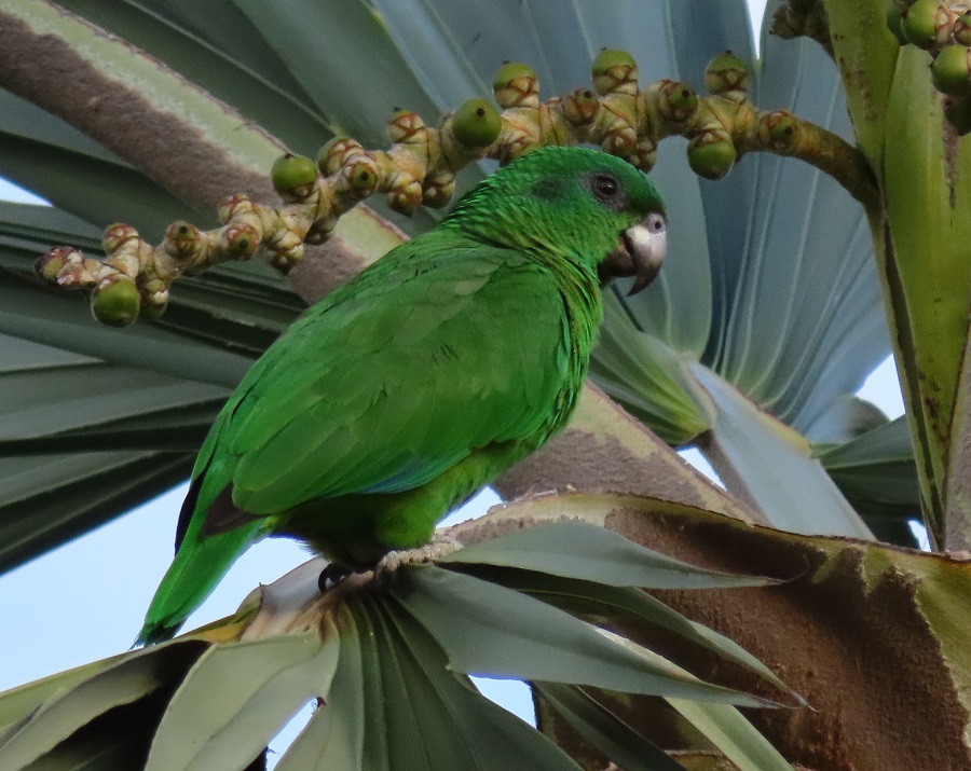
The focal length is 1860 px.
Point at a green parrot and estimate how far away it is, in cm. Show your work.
Pixel: (419, 375)
Opposite edges: (138, 638), (643, 177)
Size in the image = sqrt((643 - 138)**2 + (638 - 177)**2) = 684 px
Actual size ~ 25.1 cm
Distance = focal length * actual size / size in the image = 1860 * 25.1 / 684 = 68.3 cm
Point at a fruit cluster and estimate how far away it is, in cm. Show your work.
Pixel: (437, 173)
Opposite edges: (42, 270), (838, 140)
Size in the image = sqrt((838 - 42)**2 + (270 - 140)**2) = 807 px
Actual size ~ 26.1 cm
Distance = focal length * actual size / size in the image = 1860 * 26.1 / 807 = 60.2 cm
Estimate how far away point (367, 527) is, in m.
0.670
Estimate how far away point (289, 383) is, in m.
0.643
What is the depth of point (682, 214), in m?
0.878
